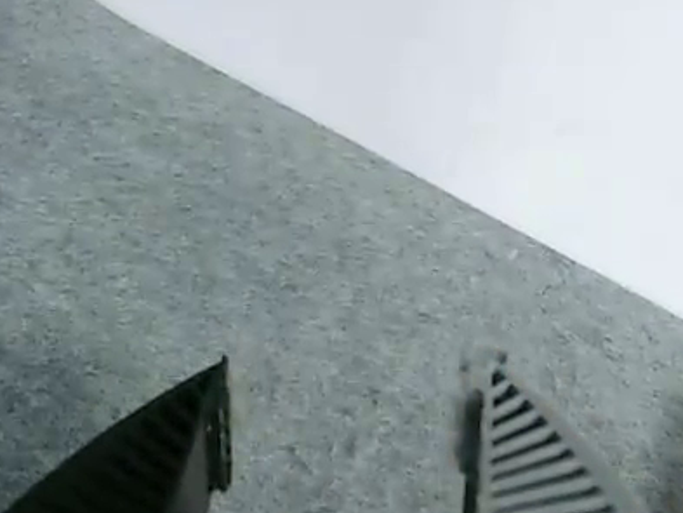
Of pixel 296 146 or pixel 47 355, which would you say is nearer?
pixel 47 355

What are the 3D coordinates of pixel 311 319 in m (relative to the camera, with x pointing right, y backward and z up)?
(-0.014, -0.374, -0.030)

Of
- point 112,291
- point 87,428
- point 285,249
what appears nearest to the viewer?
point 87,428

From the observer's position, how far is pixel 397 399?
1.154 ft

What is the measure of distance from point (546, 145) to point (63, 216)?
0.294 m

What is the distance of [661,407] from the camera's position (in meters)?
0.413

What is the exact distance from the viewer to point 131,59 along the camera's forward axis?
50.6 cm

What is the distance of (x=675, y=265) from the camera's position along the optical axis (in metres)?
0.499

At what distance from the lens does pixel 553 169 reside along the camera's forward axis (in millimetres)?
502

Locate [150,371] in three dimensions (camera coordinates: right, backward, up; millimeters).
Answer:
(-78, -317, -47)

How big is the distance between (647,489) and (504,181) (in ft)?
0.709

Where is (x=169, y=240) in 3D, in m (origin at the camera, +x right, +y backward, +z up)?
(-0.085, -0.381, 0.008)

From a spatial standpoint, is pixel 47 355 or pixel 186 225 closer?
pixel 47 355

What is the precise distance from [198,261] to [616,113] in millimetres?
265

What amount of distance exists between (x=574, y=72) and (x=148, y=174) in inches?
10.08

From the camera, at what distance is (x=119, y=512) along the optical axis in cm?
9.3

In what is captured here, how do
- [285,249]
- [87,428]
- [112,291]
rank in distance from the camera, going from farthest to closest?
[285,249] > [112,291] > [87,428]

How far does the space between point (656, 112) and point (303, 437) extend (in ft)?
0.960

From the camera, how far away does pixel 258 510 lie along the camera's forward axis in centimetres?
28.6

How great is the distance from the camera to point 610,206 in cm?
49.8

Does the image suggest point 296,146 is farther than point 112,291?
Yes

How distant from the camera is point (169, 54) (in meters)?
0.529

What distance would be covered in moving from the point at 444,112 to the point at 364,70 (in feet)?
0.196
